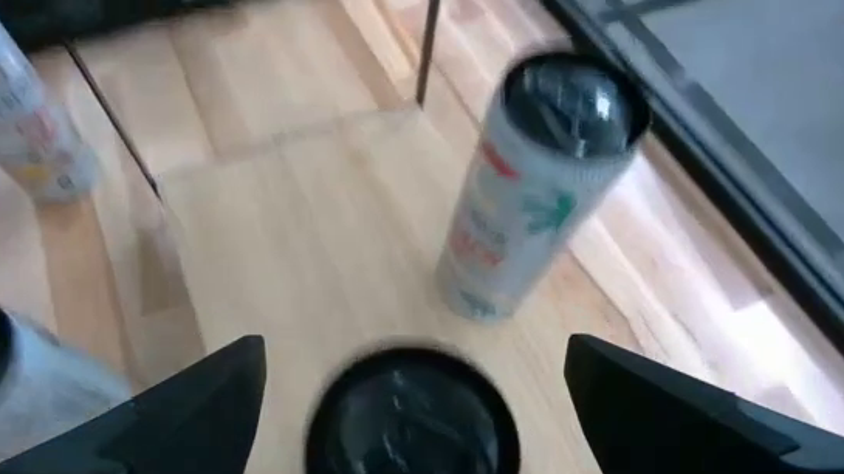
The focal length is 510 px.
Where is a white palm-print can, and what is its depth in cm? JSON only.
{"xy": [538, 177], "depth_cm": 17.8}
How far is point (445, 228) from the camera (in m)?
0.334
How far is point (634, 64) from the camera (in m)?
0.444
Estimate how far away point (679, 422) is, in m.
0.073
